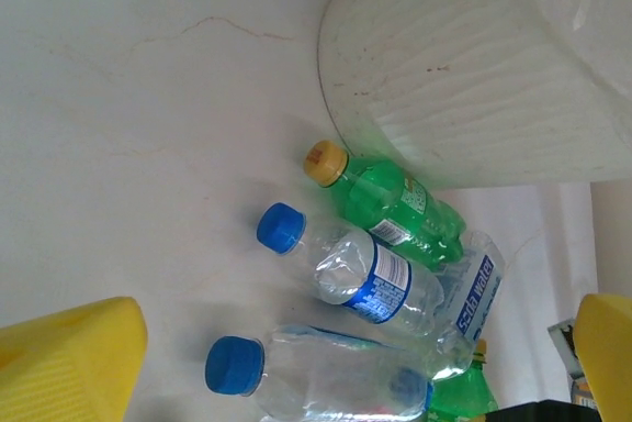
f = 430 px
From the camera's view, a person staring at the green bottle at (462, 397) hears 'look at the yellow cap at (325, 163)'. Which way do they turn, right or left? left
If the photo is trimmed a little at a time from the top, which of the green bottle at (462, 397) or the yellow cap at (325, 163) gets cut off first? the yellow cap
